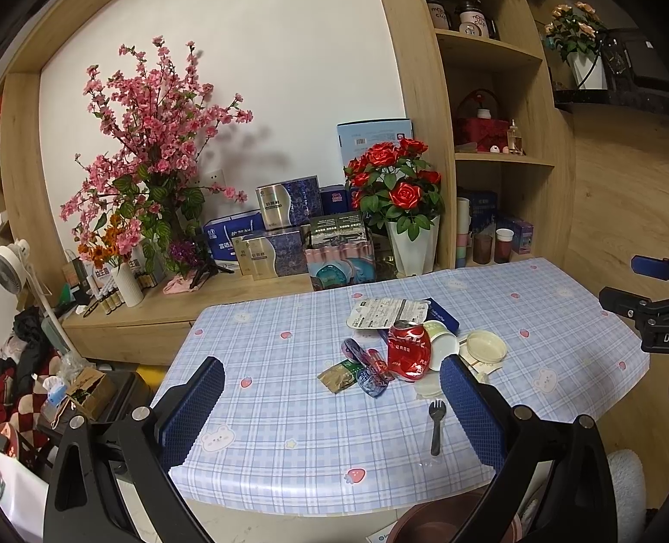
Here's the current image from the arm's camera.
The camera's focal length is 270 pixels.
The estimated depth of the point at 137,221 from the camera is 25.3 inches.
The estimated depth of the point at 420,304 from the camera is 20.3 inches.
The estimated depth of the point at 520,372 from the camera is 15.4 inches.
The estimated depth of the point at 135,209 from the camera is 29.6 inches.
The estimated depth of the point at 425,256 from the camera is 30.9 inches.
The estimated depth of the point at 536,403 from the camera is 12.6 inches.
